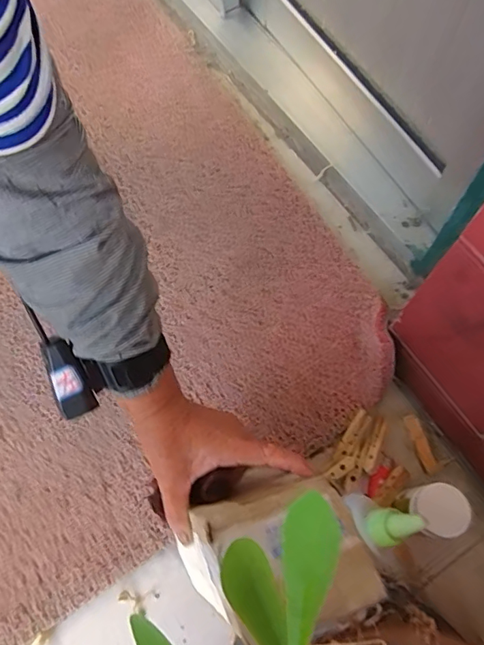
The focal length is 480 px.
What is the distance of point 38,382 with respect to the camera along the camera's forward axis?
616 mm

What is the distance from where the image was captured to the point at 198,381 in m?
0.608

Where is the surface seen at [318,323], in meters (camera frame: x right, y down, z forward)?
(0.101, 0.001, 0.633)

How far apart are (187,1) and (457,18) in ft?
1.815

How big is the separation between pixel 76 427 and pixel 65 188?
0.364 meters

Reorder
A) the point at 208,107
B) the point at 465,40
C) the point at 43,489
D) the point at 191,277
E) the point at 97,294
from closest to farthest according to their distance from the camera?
the point at 97,294 < the point at 465,40 < the point at 43,489 < the point at 191,277 < the point at 208,107

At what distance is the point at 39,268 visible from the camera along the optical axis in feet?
1.134

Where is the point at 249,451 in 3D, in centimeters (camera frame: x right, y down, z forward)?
(0.7, 11.4, 42.5)

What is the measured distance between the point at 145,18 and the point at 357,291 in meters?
0.623

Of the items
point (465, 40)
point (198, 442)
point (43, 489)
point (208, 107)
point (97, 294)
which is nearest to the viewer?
point (97, 294)

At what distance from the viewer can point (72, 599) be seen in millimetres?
523

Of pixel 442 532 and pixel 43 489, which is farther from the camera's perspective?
pixel 43 489

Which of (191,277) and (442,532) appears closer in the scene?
(442,532)

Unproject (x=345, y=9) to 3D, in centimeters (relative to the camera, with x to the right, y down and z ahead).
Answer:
(13.6, -40.9, 62.9)

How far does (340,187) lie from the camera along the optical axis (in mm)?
709

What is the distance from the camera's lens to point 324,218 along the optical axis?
710mm

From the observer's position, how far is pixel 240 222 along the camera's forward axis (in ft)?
2.272

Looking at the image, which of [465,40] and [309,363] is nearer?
[465,40]

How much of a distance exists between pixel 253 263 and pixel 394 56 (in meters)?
0.309

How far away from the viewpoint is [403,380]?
0.603 meters

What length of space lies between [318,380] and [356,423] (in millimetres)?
70

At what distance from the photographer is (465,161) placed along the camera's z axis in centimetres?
55.6

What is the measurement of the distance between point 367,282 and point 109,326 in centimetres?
37.9
